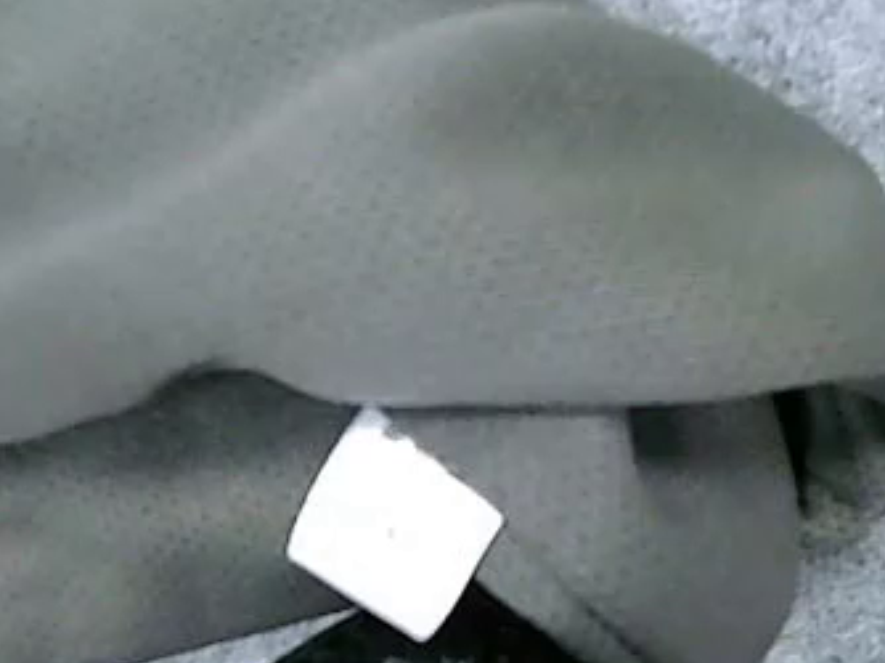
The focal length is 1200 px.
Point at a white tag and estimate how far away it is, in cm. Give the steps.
Location: (393, 526)
Edges: (318, 476), (472, 576)
Apparent size = sqrt((472 - 318)^2 + (576 - 476)^2) = 184 px
Real size ≈ 2.1 cm
Depth = focal length * real size / apparent size = 1200 * 2.1 / 184 = 13.7 cm
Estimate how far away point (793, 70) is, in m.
0.133
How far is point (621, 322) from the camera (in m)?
0.122
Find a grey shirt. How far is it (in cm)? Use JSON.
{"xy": [205, 205], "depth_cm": 12.1}
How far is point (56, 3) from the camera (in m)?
0.125
